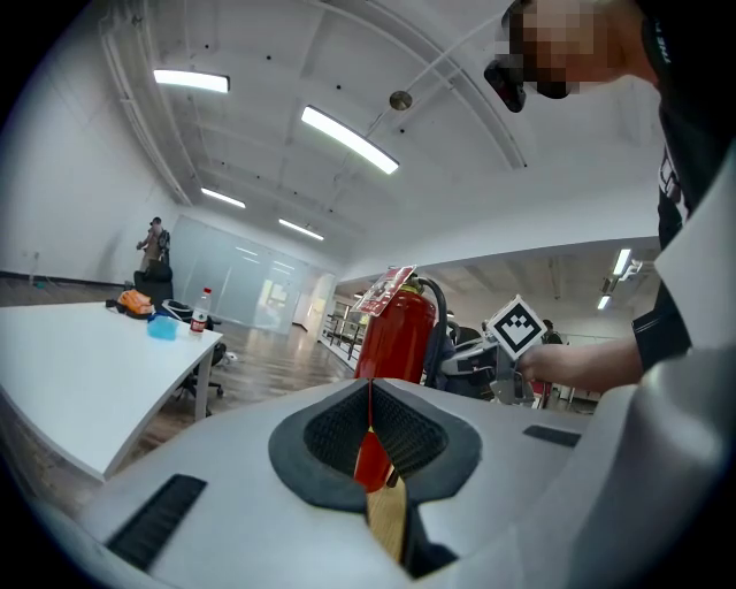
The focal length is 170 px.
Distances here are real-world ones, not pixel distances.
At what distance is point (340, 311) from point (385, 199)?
3.745 m

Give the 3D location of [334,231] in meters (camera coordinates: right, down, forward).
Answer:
(-1.138, -2.012, 5.361)

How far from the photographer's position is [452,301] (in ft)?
19.361

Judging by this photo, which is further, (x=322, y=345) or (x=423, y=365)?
(x=322, y=345)

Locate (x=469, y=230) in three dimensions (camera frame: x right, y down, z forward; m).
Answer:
(1.418, -0.900, 2.186)

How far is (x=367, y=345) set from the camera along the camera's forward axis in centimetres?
31.7

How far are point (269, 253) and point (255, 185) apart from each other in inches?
77.50

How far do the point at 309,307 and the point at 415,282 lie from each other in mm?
5803

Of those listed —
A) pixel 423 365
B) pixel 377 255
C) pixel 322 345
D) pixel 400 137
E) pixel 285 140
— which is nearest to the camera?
pixel 423 365

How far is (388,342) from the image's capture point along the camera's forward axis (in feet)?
0.978

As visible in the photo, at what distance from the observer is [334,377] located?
9.051 ft

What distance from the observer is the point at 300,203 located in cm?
428.0

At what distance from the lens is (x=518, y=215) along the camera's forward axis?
1.615 m

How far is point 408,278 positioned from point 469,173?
3.136 m

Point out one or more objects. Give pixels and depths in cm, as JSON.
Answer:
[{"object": "extinguisher", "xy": [396, 328], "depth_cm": 29.9}]

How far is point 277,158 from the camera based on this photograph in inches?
114.18

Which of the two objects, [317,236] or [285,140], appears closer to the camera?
[285,140]

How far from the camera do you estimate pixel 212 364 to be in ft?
3.288
